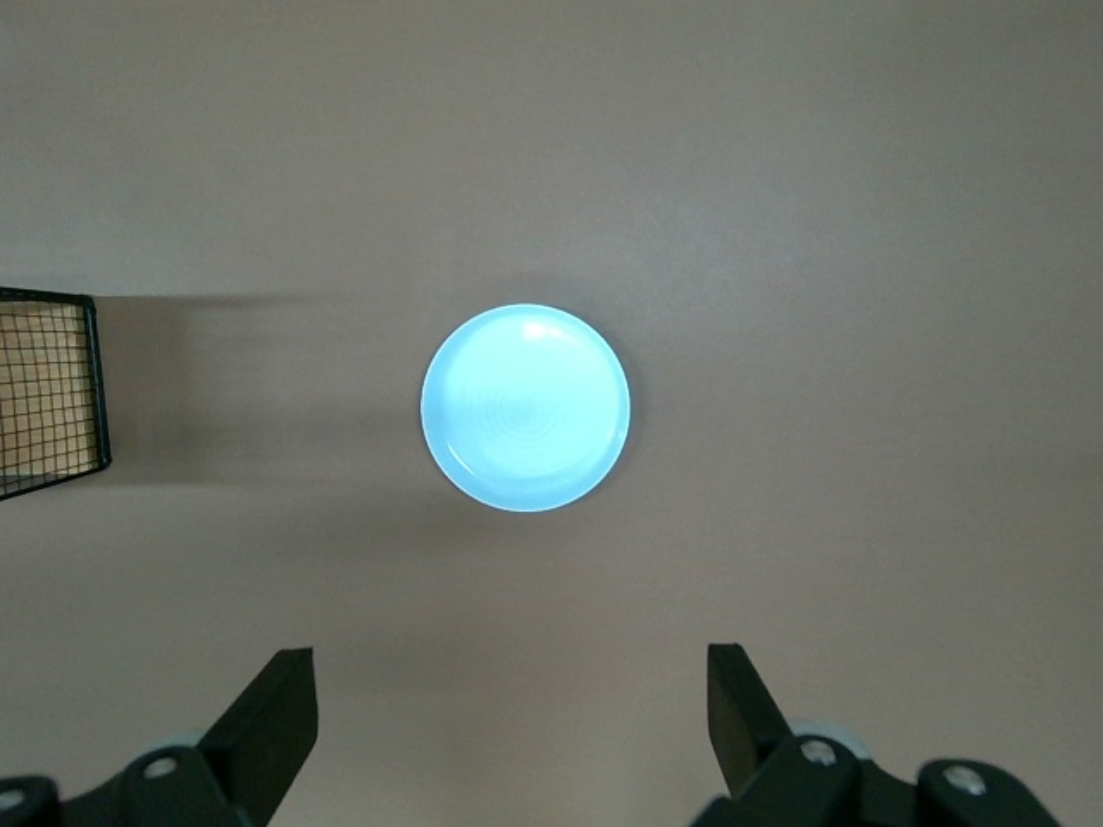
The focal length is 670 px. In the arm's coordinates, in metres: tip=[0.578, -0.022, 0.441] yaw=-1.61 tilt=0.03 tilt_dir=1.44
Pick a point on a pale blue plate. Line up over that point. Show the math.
Pale blue plate: at (526, 412)
Where the gripper would land: (552, 427)
Gap right in the picture ≈ -0.024 m
Gap up in the picture ≈ 0.013 m
Picture right, in the arm's axes = (cos(yaw), sin(yaw)) = (cos(-1.61), sin(-1.61)) = (-0.039, -0.999)
Picture up, in the arm's axes = (-sin(yaw), cos(yaw)) = (0.999, -0.039)
Move = gap right * picture right + gap up * picture up = -0.024 * (-0.039, -0.999) + 0.013 * (0.999, -0.039) = (0.014, 0.023) m
New position = tip + move = (0.578, -0.022) + (0.014, 0.023) = (0.592, 0.001) m
Distance to move = sqrt(0.014^2 + 0.023^2) = 0.027 m
Lined up to begin with (within 0.02 m)? 0.027 >= 0.02, so no
